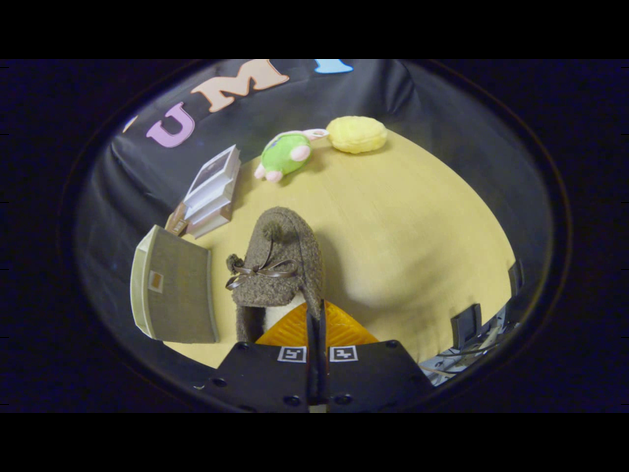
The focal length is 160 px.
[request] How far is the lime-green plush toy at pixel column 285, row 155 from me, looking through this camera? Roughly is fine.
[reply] 33 cm
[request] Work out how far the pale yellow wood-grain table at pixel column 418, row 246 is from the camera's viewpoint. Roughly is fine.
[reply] 24 cm
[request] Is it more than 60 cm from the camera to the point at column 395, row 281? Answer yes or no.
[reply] No
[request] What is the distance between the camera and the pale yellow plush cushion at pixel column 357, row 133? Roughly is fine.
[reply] 31 cm
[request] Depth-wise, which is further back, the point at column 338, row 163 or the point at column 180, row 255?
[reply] The point at column 338, row 163
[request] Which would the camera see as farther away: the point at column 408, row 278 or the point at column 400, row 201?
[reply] The point at column 400, row 201
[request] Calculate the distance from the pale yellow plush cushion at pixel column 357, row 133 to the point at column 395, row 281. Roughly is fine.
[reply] 39 cm
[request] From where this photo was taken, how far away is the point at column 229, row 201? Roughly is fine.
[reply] 37 cm
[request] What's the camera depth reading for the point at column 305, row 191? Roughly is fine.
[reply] 37 cm
